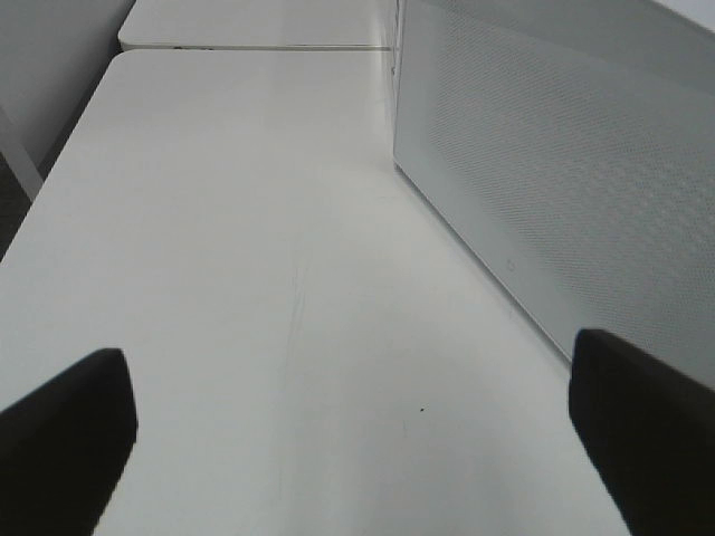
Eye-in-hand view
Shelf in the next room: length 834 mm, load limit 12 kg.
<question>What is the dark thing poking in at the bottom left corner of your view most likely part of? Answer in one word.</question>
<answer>Gripper</answer>
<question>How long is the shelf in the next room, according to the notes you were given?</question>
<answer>The shelf in the next room is 834 mm long.</answer>
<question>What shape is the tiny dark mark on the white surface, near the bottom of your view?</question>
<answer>A small dot</answer>
<question>How far off is the spot at (657,245) from the point at (559,146)? Measure in centimetres. Just the number.</question>
<answer>8</answer>
<question>Could you estimate how far the spot at (469,499) is from the camera? Measure in centimetres. Just the number.</question>
<answer>33</answer>
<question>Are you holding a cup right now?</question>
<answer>No, there is no cup in your gripper or anywhere else in view.</answer>
<question>Give me the range from the camera to the spot at (54,432). Measure in centimetres. Just the number.</question>
<answer>9</answer>
<question>Compute the depth of the point at (559,146) in camera coordinates. Measure in centimetres. Just the number.</question>
<answer>33</answer>
